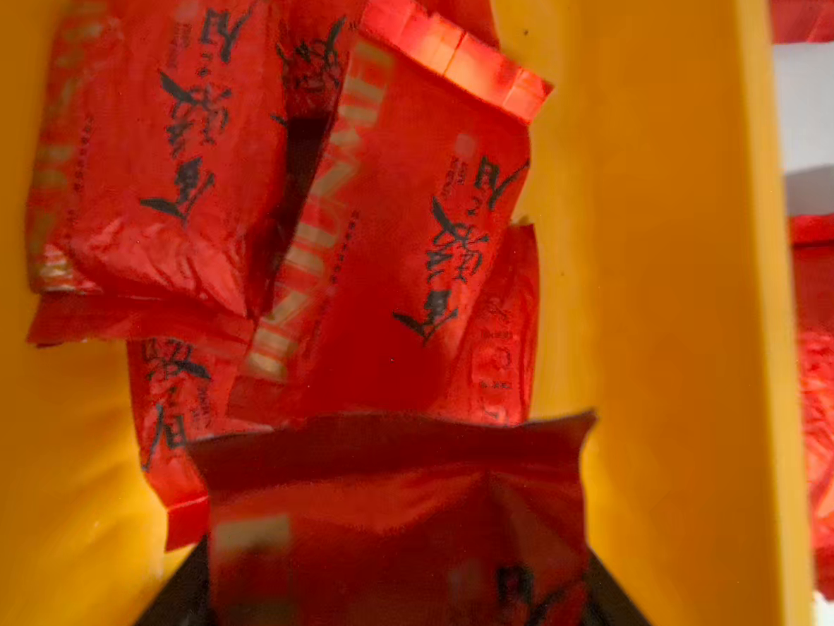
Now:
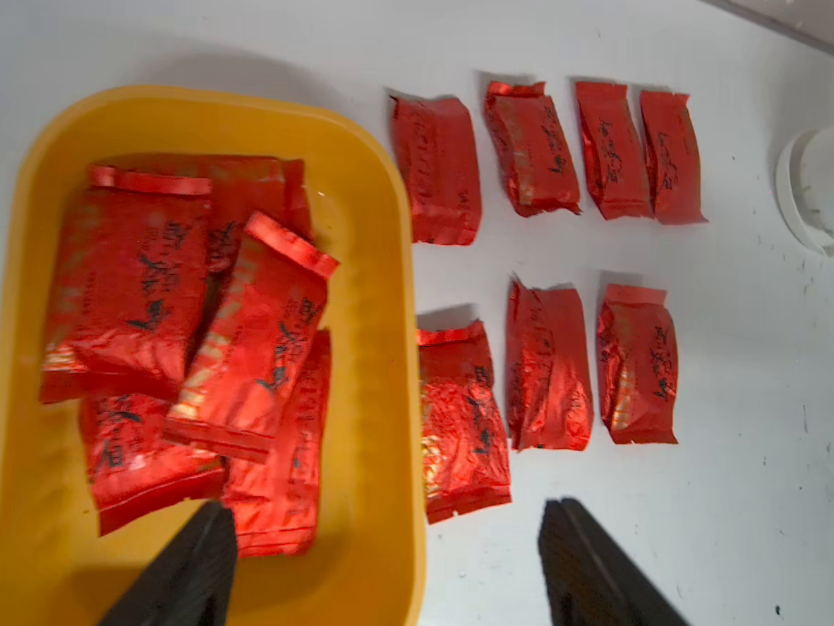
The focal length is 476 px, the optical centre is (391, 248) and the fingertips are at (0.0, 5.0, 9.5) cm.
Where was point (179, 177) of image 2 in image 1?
out of view
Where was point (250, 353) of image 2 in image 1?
[377, 264]
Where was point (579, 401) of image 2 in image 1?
out of view
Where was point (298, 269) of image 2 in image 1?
[468, 102]
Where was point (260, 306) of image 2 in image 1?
[393, 173]
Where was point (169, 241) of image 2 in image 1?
[211, 45]
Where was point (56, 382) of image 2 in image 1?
[55, 310]
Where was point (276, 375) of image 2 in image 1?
[431, 307]
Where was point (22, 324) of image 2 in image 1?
out of view
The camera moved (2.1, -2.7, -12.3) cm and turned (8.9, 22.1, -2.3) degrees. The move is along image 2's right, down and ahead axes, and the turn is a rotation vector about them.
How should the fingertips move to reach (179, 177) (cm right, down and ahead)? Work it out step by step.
In image 1: out of view, so can't triangulate
Estimated depth ≈ 22.9 cm
Right of the camera ≈ -10.2 cm
Down from the camera ≈ -3.2 cm
Offset = (right, down, depth) − fingertips = (-10.2, -3.2, 22.9) − (0.0, 5.0, 9.5) = (-10.2, -8.2, 13.4) cm
Between the fingers? no
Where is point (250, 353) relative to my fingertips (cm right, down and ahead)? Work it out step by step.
In image 1: (377, 264)
Lens distortion: small
Without the rotation = (377, 264) rotated by (-8.9, -22.1, 2.3) degrees = (176, 340)
Parallax in x = 176 − 250 = -74 px
Pixels from centre = 176 − 391 = -215 px
Depth = (focal length × move right − pixels from centre × move ahead) ÷ parallax = (476 × 2.1 − (-215) × (-12.3)) ÷ (-74) = (999.6 − 2644.5) ÷ (-74) = -1644.9 ÷ (-74) = 22.2 cm
Right of the camera ≈ -6.6 cm
Down from the camera ≈ 4.6 cm
Offset = (right, down, depth) − fingertips = (-6.6, 4.6, 22.2) − (0.0, 5.0, 9.5) = (-6.6, -0.4, 12.7) cm
Between the fingers? no
